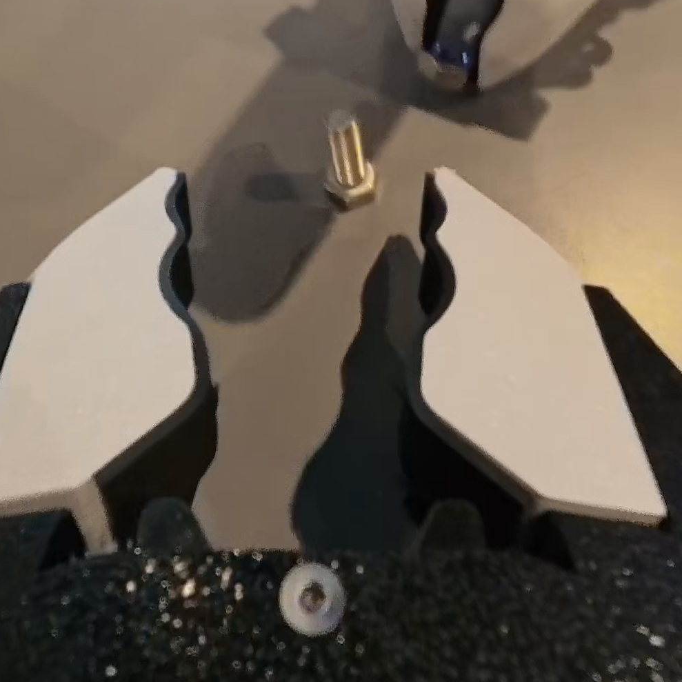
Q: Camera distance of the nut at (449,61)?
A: About 15.9 cm.
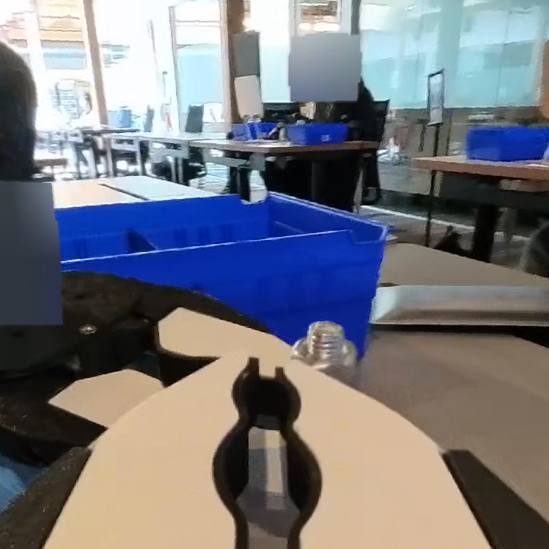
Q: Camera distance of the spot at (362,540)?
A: About 7.1 cm.
